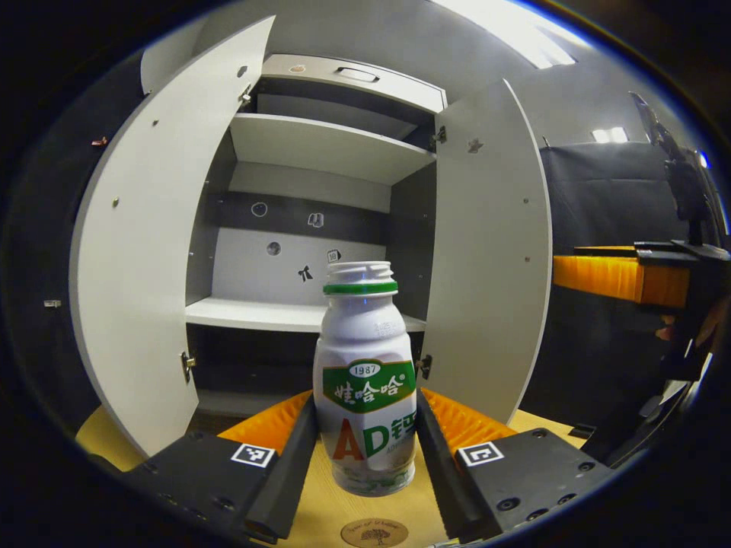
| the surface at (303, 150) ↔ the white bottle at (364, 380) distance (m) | 0.626 |
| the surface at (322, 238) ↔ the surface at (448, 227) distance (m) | 0.364 |
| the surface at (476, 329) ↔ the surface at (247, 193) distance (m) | 0.669 |
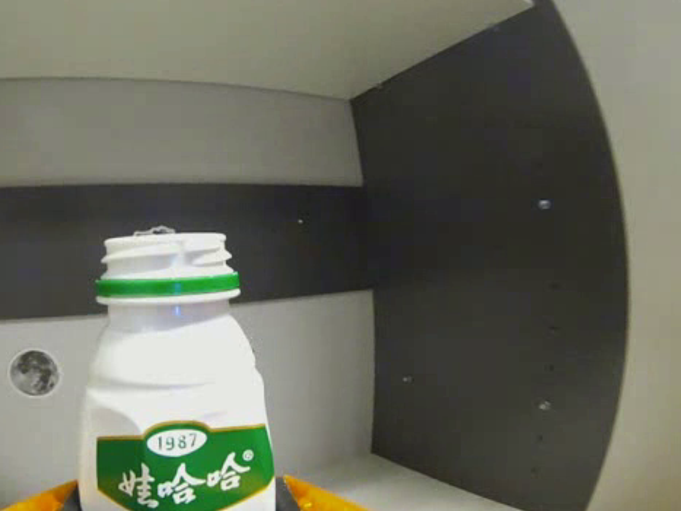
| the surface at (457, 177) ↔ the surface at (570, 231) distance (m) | 0.121 |
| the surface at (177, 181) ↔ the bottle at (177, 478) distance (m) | 0.328 |
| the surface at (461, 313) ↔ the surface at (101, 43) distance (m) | 0.381 |
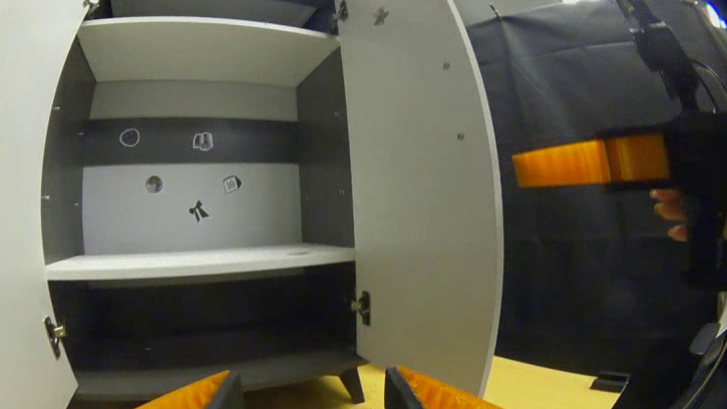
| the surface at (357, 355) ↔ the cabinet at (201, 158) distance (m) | 0.551 |
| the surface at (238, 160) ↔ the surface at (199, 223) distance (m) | 0.180 |
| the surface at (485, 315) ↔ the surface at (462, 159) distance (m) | 0.183 |
